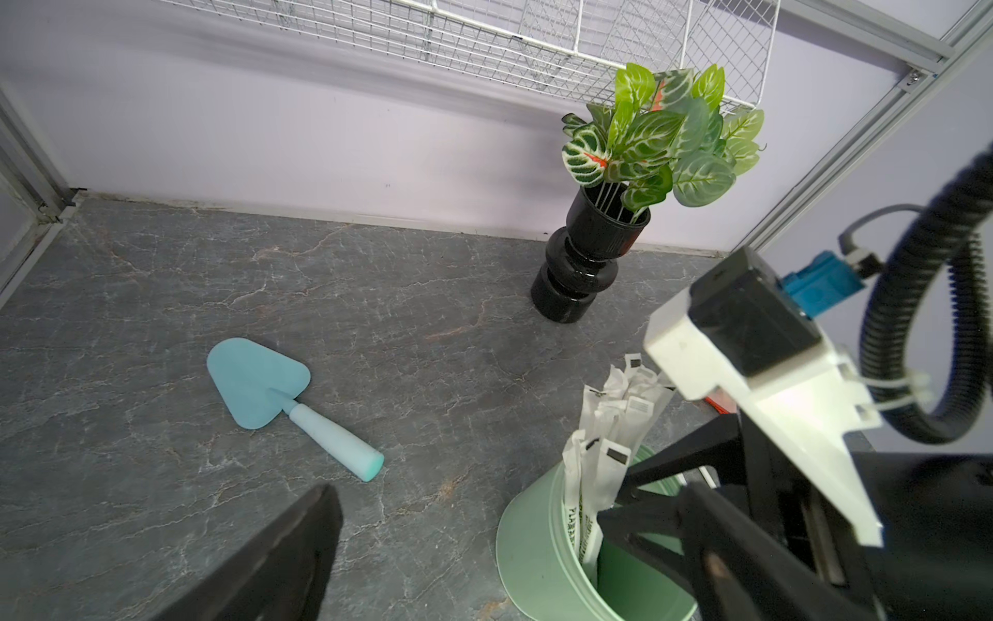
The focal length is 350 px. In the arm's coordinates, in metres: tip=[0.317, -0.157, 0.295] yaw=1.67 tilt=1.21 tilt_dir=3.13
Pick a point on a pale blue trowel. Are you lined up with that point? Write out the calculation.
Pale blue trowel: pixel (279, 397)
Spot straight below the gripper: (406, 592)
Gap right in the picture ≈ -0.152 m
Gap up in the picture ≈ 0.143 m
Picture right, in the arm's axes = (cos(yaw), sin(yaw)) = (cos(1.67), sin(1.67)) = (-0.099, 0.995)
Picture up, in the arm's axes = (-sin(yaw), cos(yaw)) = (-0.995, -0.099)
Move = gap right · picture right + gap up · picture up = -0.152 · (-0.099, 0.995) + 0.143 · (-0.995, -0.099) = (-0.127, -0.165) m
Target = tip + move = (0.317, -0.157) + (-0.127, -0.165) = (0.190, -0.322) m
Length of the move = √((-0.127)² + (-0.165)²) = 0.208 m
Lined up (within 0.02 m)? 0.208 ≥ 0.02, so no
